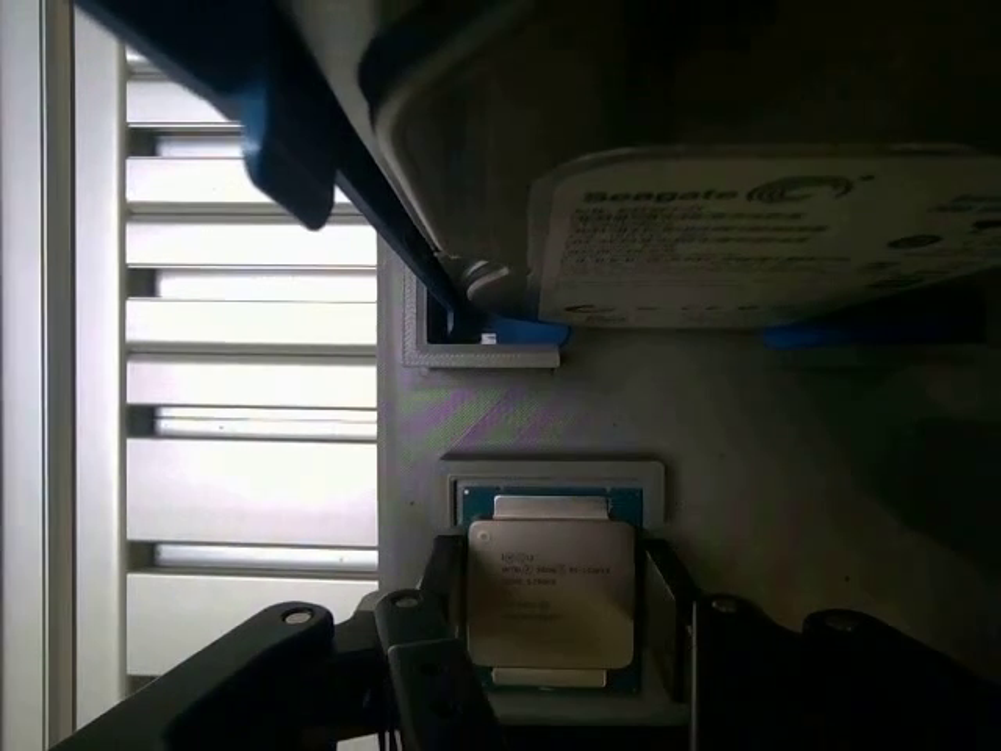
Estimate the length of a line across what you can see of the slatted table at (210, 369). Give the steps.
Real span ≈ 8.9 cm
Opposite edges: (77, 369), (376, 369)
Span in the image = 376 - 77 = 299 px
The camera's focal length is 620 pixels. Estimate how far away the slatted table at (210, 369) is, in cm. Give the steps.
Depth = focal length * real span / span in the image = 620 * 8.9 / 299 = 18.5 cm
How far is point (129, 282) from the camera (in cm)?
17.8
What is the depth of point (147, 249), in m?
0.177
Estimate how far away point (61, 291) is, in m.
0.180
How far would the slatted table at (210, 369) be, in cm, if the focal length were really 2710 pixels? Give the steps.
Depth = focal length * real span / span in the image = 2710 * 8.9 / 299 = 80.7 cm
